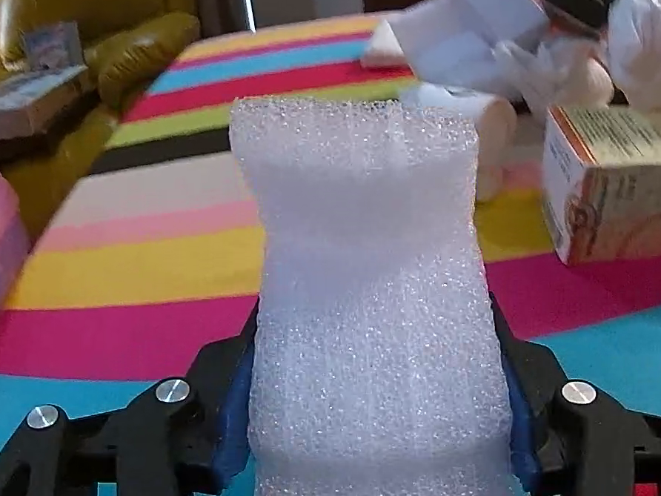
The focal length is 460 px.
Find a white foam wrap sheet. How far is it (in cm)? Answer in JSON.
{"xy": [367, 222], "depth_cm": 9.1}
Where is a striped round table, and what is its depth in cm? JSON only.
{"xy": [138, 296], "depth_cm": 18.4}
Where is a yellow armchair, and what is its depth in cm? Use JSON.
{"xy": [78, 0], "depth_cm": 116.5}
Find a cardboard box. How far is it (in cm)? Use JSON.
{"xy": [650, 185], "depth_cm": 15.6}
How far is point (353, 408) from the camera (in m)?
0.074
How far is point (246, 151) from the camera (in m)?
0.087
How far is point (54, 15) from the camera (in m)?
1.155
